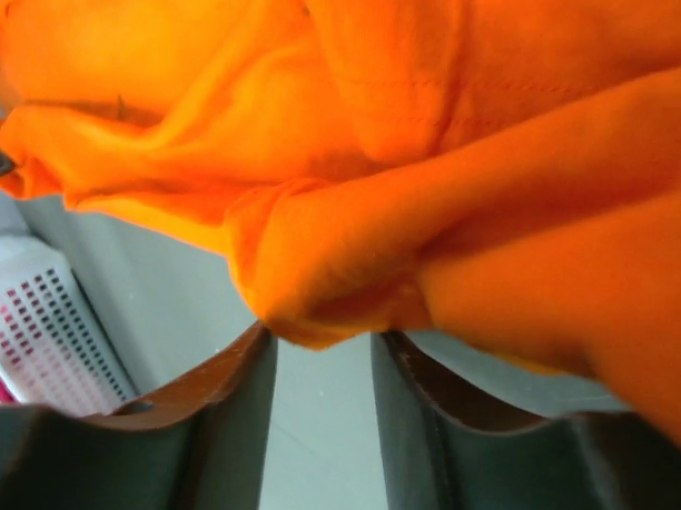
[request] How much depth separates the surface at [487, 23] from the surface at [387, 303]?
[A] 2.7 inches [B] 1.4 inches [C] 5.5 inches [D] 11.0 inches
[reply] B
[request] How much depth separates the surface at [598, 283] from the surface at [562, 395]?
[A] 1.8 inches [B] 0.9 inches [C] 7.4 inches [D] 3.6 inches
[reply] A
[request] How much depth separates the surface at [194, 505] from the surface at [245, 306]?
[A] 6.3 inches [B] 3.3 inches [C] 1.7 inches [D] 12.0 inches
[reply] A
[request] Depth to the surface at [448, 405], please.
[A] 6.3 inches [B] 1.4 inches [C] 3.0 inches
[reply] C
